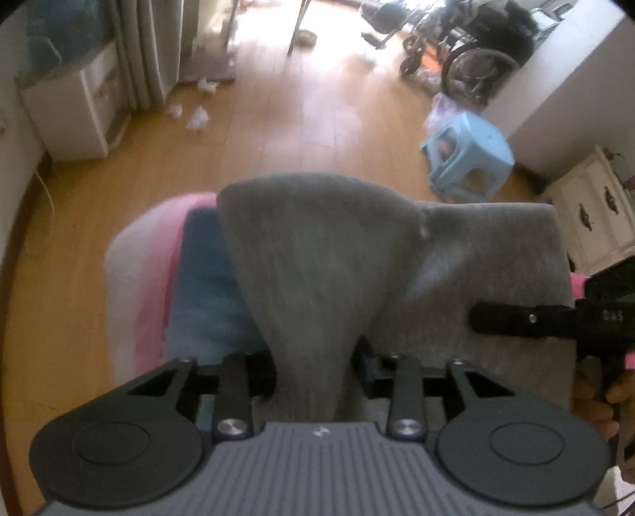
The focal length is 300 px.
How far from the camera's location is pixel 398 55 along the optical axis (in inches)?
57.93

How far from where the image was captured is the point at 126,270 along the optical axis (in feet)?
0.734

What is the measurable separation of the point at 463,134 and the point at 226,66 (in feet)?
3.310

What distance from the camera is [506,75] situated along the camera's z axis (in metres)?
1.077

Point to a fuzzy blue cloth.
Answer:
(206, 293)

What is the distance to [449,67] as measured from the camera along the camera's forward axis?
1188 millimetres

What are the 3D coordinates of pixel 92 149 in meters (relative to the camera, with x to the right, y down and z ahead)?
(-0.728, -0.397, 0.678)

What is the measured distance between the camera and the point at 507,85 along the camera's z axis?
3.533 ft

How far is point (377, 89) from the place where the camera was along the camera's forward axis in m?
1.300

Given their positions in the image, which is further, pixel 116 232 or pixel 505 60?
pixel 505 60

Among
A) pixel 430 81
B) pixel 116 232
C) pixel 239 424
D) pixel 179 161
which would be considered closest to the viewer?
pixel 239 424

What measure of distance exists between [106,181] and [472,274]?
38.09 inches

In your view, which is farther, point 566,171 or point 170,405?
point 566,171

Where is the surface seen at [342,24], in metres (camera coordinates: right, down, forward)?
(0.147, -1.770, 1.558)

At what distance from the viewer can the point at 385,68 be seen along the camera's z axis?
1432 mm

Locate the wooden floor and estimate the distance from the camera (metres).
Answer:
(277, 130), 0.974 metres

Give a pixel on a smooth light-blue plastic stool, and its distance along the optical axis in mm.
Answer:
(468, 158), 919 mm

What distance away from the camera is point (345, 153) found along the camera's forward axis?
1032mm

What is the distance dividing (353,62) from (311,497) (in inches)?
70.76

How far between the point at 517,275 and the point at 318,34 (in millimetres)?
1914
